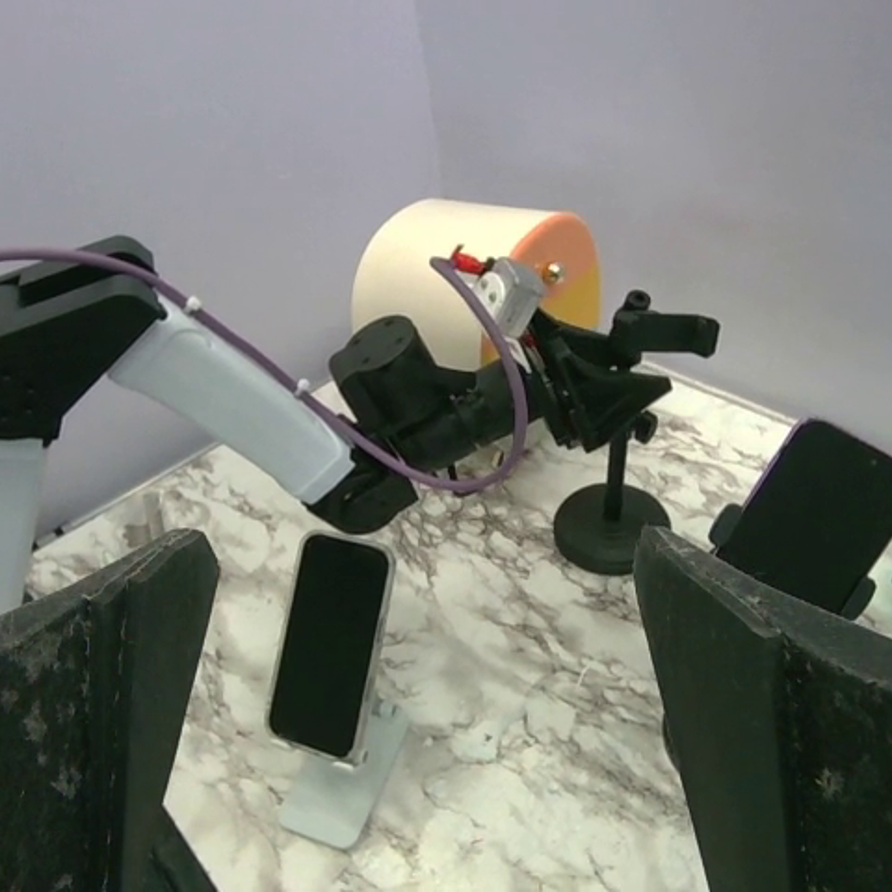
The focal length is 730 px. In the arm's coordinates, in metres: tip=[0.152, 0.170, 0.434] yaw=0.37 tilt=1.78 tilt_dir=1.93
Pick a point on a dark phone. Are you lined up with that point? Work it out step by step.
Dark phone: at (833, 500)
Spot straight below the gripper: below the picture
Offset right in the picture ≈ 0.191 m
Offset up in the picture ≈ 0.181 m
Picture right, in the arm's axes = (cos(yaw), sin(yaw)) = (cos(0.37), sin(0.37)) = (0.932, 0.362)
Picture up, in the arm's axes = (-sin(yaw), cos(yaw)) = (-0.362, 0.932)
Move = offset right * picture right + offset up * picture up = 0.191 * (0.932, 0.362) + 0.181 * (-0.362, 0.932) = (0.112, 0.238) m
Target = tip + move = (0.152, 0.170) + (0.112, 0.238) = (0.264, 0.408) m
Length of the move = sqrt(0.112^2 + 0.238^2) = 0.263 m
Lined up (within 0.02 m)? 0.263 >= 0.02, so no
